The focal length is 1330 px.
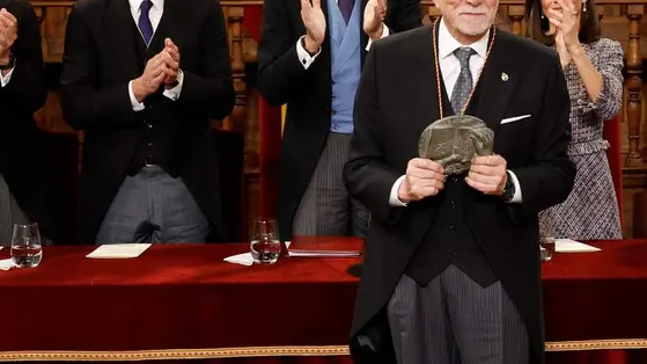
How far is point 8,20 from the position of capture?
429cm

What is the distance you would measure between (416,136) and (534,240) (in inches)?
13.6

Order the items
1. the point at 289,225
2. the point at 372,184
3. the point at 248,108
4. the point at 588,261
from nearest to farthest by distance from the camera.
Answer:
the point at 372,184 → the point at 588,261 → the point at 289,225 → the point at 248,108

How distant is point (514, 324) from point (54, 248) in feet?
5.00

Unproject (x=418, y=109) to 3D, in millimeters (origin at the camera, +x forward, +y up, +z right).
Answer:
(2917, 159, 208)

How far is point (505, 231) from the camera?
284 cm

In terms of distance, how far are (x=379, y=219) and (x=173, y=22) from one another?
1.65 metres

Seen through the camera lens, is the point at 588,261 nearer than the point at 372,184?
No

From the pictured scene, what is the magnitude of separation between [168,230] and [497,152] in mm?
1616

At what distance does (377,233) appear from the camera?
116 inches

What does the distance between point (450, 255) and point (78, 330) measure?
973mm

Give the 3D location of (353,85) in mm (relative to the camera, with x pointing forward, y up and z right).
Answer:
(4073, 294, 93)

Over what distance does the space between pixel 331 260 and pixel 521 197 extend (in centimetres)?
82

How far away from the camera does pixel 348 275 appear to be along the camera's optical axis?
3.28m

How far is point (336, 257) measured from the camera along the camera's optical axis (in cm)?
351

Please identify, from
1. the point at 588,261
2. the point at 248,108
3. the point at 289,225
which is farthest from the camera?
the point at 248,108

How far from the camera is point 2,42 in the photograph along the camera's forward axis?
14.1 ft

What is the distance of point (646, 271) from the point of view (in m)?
3.21

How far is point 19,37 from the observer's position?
4479 mm

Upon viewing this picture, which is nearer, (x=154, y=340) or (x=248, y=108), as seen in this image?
(x=154, y=340)

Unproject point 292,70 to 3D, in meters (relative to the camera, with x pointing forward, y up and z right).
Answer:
(3.97, 0.33, -0.09)

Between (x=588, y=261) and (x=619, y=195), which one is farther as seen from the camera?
(x=619, y=195)

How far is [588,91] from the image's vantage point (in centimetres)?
412
